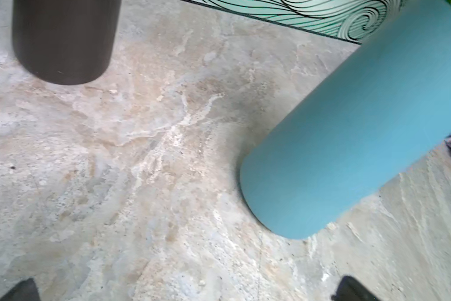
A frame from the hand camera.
- left-right and up-down from the gripper axis to the blue vase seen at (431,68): Right 14.7cm / up 3.1cm.
- remaining end effector advance to the blue vase: 11.1cm.
